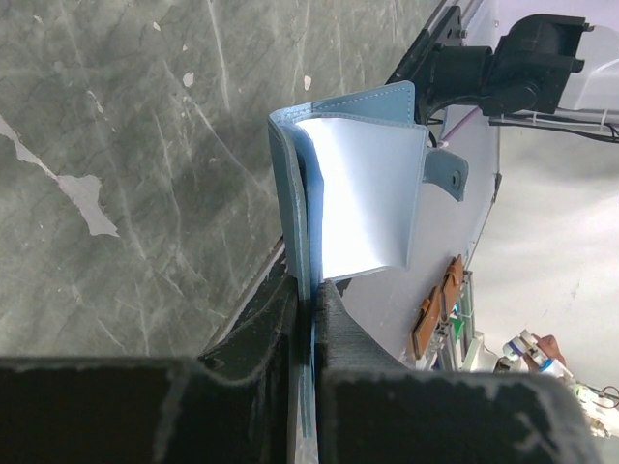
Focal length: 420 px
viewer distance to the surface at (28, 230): 17.7cm
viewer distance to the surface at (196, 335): 26.8cm
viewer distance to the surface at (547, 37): 38.1cm
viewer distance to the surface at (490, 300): 140.7cm
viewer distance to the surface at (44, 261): 18.5cm
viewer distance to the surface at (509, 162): 105.3cm
